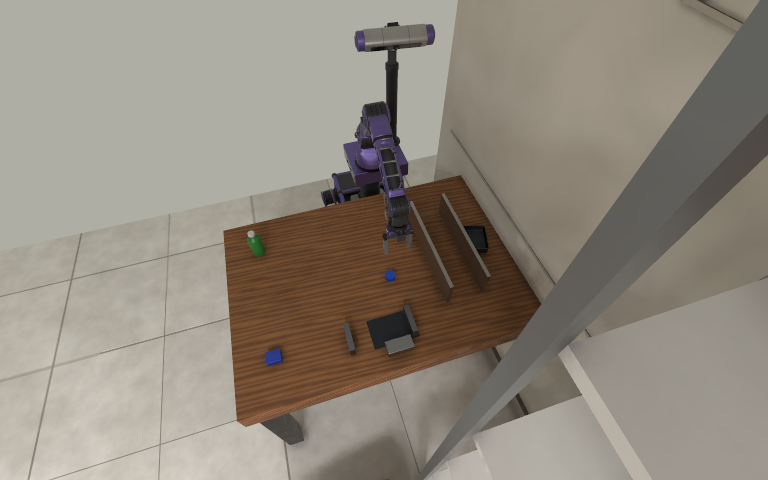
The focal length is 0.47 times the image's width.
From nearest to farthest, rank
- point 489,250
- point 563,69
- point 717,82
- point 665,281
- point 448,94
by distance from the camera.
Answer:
point 717,82 → point 665,281 → point 563,69 → point 489,250 → point 448,94

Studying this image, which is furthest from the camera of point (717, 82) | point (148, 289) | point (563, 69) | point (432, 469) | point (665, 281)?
point (148, 289)

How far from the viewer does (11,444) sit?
1.887m

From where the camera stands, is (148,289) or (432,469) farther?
(148,289)

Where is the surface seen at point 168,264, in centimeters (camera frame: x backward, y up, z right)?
(-252.4, -16.5, -145.4)

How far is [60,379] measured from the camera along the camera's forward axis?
2.076m

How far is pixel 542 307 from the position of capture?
33.9cm

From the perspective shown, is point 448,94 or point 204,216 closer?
point 448,94

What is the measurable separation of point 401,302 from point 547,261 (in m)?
0.576

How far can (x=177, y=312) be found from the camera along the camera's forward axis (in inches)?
91.04

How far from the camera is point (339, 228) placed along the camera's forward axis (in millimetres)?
1739

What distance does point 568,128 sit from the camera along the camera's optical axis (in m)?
1.113

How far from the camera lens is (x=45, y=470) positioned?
5.966ft

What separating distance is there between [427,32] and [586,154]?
77.0cm

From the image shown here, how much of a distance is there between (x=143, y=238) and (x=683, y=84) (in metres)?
3.010

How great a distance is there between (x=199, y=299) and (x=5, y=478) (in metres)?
1.159

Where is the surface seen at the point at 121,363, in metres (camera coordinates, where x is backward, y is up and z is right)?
(-2.127, -0.702, -1.492)

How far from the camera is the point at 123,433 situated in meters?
1.912

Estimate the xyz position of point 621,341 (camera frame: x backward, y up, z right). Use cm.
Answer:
(-34.3, -9.3, 21.8)

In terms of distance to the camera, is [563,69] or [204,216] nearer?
[563,69]

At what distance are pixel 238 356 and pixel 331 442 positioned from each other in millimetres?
816

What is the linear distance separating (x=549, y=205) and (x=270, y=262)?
113.9 cm

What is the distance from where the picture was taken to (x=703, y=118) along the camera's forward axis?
0.555ft
